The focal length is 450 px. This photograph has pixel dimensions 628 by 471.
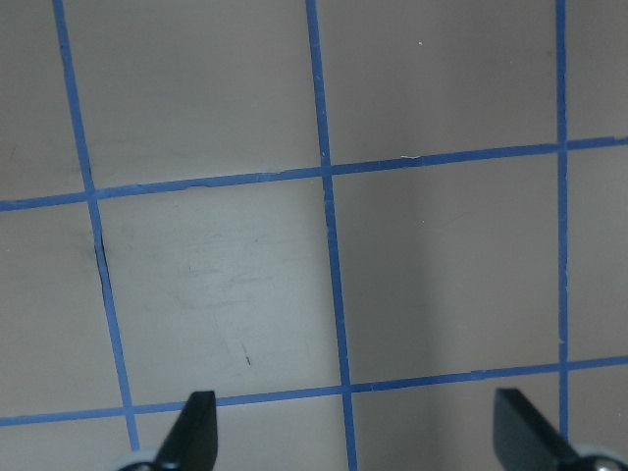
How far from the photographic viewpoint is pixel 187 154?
0.46m

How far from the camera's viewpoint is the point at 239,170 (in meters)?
0.46

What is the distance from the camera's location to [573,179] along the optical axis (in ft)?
1.53

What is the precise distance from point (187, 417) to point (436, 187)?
38.6 centimetres

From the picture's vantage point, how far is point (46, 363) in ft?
1.60

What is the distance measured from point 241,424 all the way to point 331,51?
1.330ft

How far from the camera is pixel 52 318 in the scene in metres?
0.48

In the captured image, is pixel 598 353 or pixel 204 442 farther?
pixel 598 353

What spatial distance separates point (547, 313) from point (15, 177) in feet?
1.87

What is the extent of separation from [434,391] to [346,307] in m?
0.14

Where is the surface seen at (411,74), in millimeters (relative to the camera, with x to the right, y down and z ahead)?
(92, -158, 447)

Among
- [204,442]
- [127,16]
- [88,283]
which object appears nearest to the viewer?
[204,442]

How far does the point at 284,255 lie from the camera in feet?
1.55

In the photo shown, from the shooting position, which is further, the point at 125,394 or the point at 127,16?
the point at 125,394

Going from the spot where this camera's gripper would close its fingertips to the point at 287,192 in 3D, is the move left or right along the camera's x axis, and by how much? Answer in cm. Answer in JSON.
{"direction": "left", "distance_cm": 4.3}

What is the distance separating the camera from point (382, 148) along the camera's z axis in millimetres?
458

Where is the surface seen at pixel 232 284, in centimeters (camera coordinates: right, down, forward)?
(-9.1, 5.2, 47.7)

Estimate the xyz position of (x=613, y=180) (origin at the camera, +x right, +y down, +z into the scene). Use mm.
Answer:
(305, -56, 467)

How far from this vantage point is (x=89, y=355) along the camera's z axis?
0.49 meters

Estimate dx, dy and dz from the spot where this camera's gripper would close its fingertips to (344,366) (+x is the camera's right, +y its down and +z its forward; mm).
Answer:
(17, 85, 333)

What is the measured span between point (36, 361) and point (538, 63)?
605mm

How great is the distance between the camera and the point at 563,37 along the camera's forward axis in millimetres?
444

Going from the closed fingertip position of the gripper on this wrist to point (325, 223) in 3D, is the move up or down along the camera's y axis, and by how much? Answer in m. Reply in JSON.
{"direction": "up", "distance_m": 0.070}

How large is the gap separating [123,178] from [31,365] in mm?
230

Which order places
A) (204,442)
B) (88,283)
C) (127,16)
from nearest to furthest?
(204,442) < (127,16) < (88,283)

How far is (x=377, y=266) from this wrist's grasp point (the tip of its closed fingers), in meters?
0.32

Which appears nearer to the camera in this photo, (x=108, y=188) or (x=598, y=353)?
(x=108, y=188)
